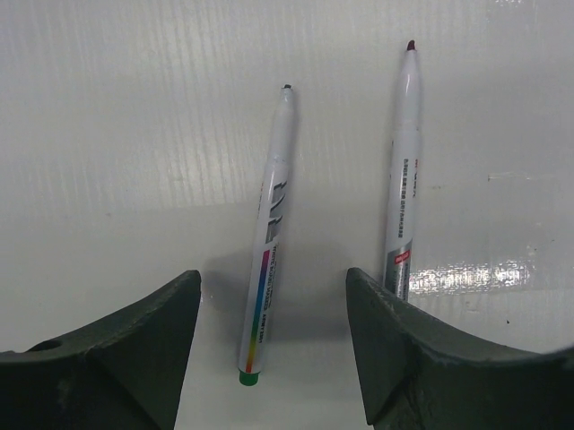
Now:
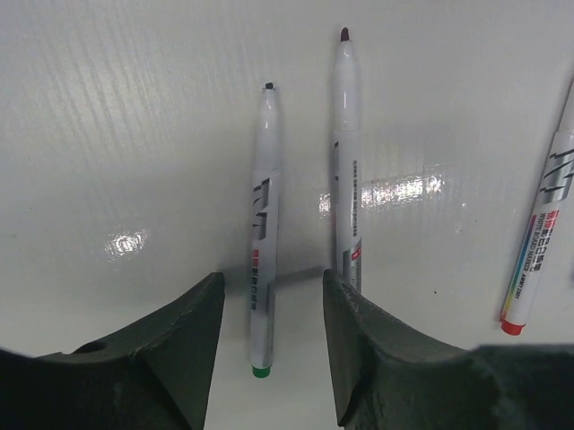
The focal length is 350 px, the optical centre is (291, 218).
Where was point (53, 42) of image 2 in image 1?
[172, 66]
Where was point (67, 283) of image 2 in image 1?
[141, 269]
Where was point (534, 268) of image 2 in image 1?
out of view
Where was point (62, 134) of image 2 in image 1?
[163, 136]
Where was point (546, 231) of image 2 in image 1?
out of view
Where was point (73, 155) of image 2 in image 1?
[168, 153]
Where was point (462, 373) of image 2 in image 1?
on the gripper
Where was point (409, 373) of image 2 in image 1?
on the gripper
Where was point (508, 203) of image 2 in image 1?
out of view
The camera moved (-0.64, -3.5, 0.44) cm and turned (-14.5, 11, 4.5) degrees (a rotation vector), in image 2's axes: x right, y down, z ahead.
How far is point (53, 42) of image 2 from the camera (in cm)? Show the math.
Same point in image 1: (172, 66)
Lens distortion: small
With the camera's turn undone = (172, 66) rotated by (14.5, -11, -4.5) degrees = (42, -64)
Disparity in y = -64 - 42 = -106 px
Pixels from centre = -64 - 218 = -282 px
Depth = (focal length * move down - pixels from centre * move ahead) / disparity = (350 * (-3.5) - (-282) * 0.44) / (-106) = (-1225 - (-124.08)) / (-106) = -1100.92 / (-106) = 10.4 cm
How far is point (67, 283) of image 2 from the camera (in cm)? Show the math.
Same point in image 1: (141, 269)
Lens distortion: small
With the camera's turn undone = (141, 269) rotated by (14.5, -11, -4.5) degrees = (57, 196)
Disparity in y = 196 - 283 = -87 px
Pixels from centre = 196 - 218 = -22 px
Depth = (focal length * move down - pixels from centre * move ahead) / disparity = (350 * (-3.5) - (-22) * 0.44) / (-87) = (-1225 - (-9.68)) / (-87) = -1215.32 / (-87) = 14.0 cm
